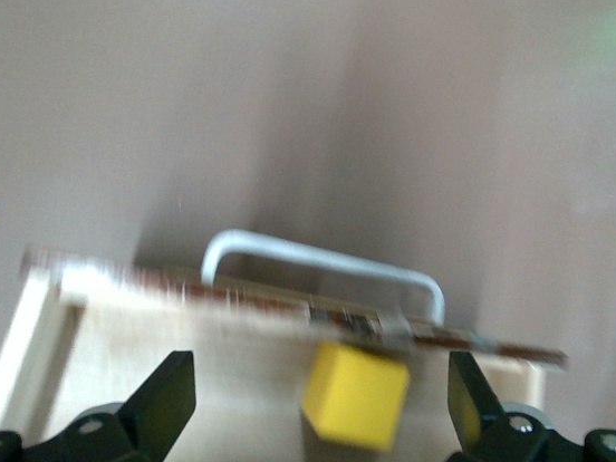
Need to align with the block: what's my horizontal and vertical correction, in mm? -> Depth aside, aligning with the block needs a move of 15 mm right and 69 mm down.
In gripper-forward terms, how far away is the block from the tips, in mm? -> Counting only the direction the gripper points, the block is ahead of the jaw tips by 97 mm.
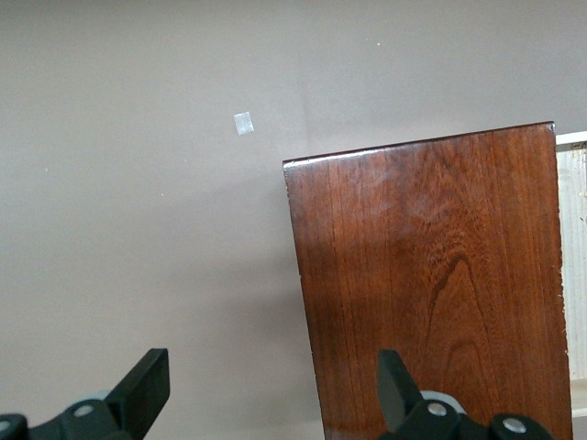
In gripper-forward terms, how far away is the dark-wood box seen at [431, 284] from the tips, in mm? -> Counting only the direction the gripper points, the dark-wood box is ahead of the jaw tips by 182 mm.
